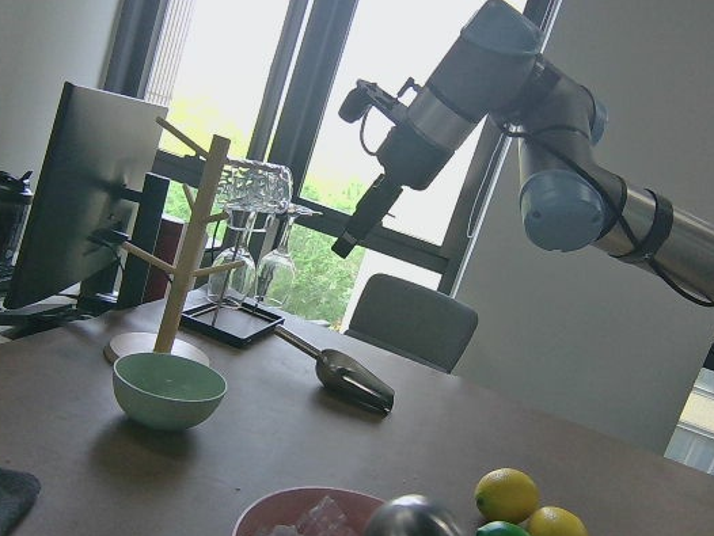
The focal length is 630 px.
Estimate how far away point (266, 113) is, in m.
1.38
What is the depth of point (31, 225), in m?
0.84
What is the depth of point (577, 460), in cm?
109.1
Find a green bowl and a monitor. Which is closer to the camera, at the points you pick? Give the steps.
Green bowl: pixel (170, 406), depth ≈ 69.7 cm
Monitor: pixel (106, 132), depth ≈ 96.8 cm
Depths: 69.7 < 96.8
Answer: green bowl
